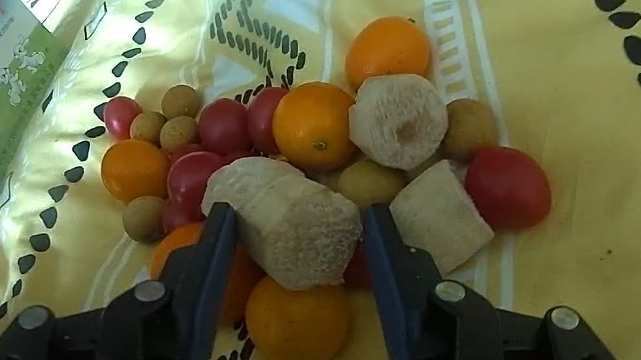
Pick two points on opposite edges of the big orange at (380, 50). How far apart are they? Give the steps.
True span ~ 3.7 cm
Opposite edges: (345, 58), (429, 41)
Apparent span = sqrt((429 - 345)**2 + (58 - 41)**2) = 86 px
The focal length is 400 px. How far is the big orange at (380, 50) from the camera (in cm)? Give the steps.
Distance = focal length * true span / apparent span = 400 * 3.7 / 86 = 17.2 cm
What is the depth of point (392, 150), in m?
0.133
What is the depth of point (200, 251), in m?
0.095
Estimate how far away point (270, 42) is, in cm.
21.7
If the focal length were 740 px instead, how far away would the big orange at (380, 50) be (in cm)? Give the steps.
Distance = focal length * true span / apparent span = 740 * 3.7 / 86 = 31.8 cm
